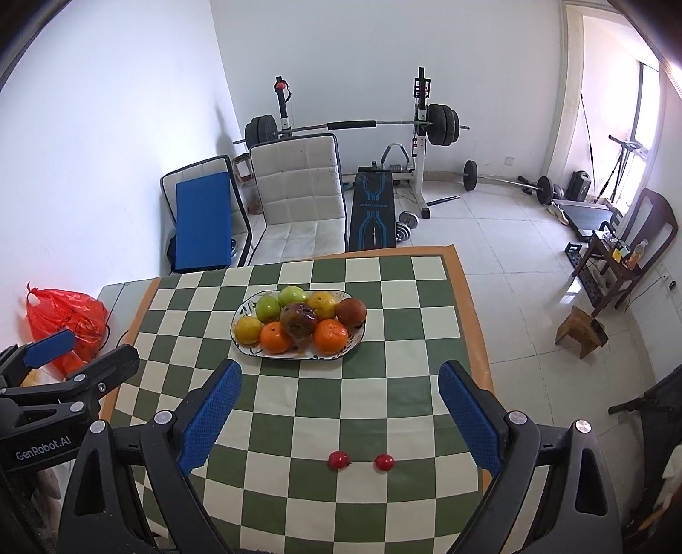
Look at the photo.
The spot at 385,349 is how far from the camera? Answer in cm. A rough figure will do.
The camera is 49 centimeters from the spot at 385,349.
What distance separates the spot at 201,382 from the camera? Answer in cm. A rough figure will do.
That's 47 centimeters.
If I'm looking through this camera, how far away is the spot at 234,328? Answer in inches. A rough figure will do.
19 inches from the camera.
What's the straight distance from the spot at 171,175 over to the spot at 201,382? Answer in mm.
Somewhere around 1104 millimeters.
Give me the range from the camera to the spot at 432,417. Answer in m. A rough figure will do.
The spot at 432,417 sits about 0.39 meters away.
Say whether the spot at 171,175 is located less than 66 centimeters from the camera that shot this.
nope
